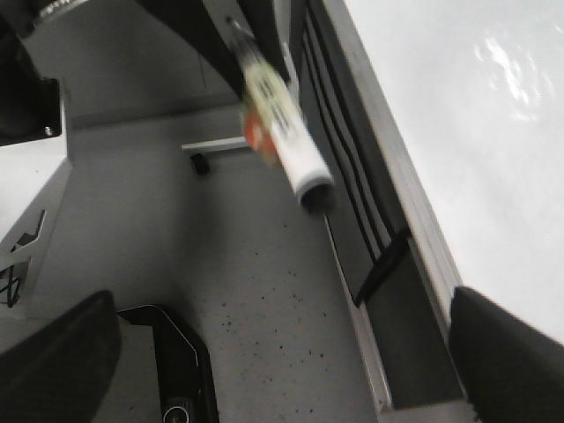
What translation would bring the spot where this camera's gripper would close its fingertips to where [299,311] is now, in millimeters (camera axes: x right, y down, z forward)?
(34, 246, 979)

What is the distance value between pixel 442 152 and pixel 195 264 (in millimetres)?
932

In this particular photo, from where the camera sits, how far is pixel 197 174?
1.278m

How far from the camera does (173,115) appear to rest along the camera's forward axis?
1.369m

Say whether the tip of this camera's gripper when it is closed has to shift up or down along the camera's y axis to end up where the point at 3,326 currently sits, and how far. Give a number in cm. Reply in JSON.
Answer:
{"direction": "down", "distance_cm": 12.2}

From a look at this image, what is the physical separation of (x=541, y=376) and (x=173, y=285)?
111.3 centimetres

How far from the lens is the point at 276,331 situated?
3.512 ft

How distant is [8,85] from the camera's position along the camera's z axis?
0.395 meters

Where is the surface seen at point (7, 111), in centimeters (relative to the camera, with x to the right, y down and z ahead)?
(-26.4, -8.6, 41.3)

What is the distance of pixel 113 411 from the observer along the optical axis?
67.1 cm

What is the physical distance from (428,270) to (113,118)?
1220 millimetres

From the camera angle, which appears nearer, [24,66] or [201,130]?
[24,66]

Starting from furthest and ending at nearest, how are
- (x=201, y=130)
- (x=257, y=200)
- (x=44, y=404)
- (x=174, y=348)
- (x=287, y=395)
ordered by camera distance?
(x=201, y=130), (x=257, y=200), (x=287, y=395), (x=174, y=348), (x=44, y=404)

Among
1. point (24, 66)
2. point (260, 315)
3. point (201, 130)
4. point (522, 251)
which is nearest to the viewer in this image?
point (522, 251)

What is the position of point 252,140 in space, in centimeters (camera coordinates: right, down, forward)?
(-1.4, -2.7, 18.7)

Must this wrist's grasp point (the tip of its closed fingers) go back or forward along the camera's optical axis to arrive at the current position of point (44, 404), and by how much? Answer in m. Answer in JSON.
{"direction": "back", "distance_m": 0.036}

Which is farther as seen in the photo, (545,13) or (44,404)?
(545,13)

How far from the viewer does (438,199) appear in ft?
1.018

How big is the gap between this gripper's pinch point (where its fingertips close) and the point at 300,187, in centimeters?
5.2

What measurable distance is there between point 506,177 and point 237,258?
93.9 cm

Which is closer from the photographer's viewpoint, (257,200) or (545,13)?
(545,13)

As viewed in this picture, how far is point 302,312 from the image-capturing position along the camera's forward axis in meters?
1.095

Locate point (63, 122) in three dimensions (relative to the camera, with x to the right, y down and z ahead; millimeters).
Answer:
(-232, -84, 455)

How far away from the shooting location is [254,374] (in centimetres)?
102.2

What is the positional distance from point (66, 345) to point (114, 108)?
1.311m

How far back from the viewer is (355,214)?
57.1 cm

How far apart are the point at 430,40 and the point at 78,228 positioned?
1113 mm
